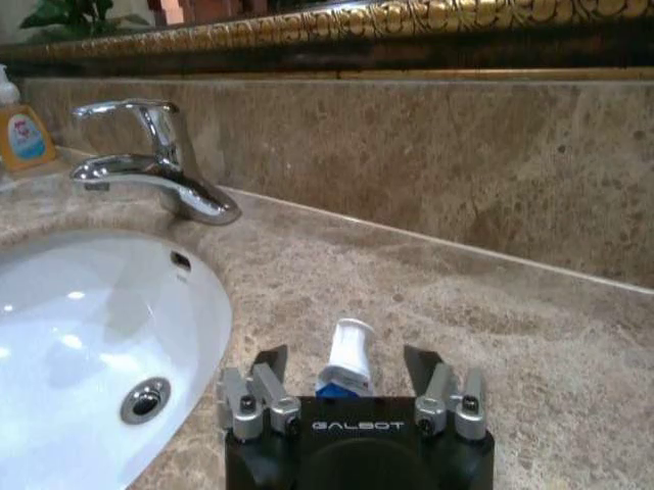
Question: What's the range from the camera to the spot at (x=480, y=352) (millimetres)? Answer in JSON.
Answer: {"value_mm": 243}

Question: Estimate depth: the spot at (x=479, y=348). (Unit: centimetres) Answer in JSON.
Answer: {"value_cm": 24.6}

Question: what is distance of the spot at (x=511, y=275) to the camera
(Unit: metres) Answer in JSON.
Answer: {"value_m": 0.307}

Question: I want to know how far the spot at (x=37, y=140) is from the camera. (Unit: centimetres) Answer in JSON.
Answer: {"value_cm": 72.9}

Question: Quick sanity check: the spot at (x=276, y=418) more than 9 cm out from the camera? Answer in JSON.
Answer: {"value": true}

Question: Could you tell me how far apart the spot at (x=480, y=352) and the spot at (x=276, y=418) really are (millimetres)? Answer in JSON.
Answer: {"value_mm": 172}

